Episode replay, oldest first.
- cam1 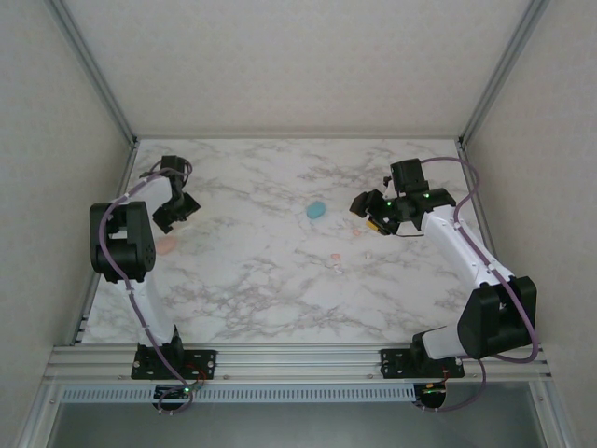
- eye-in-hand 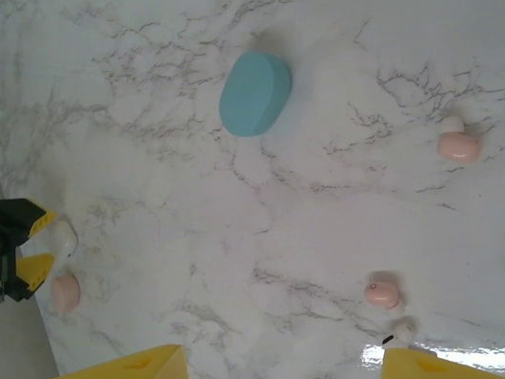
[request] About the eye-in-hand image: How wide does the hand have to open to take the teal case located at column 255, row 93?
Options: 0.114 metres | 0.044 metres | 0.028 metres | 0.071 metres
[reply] 0.044 metres
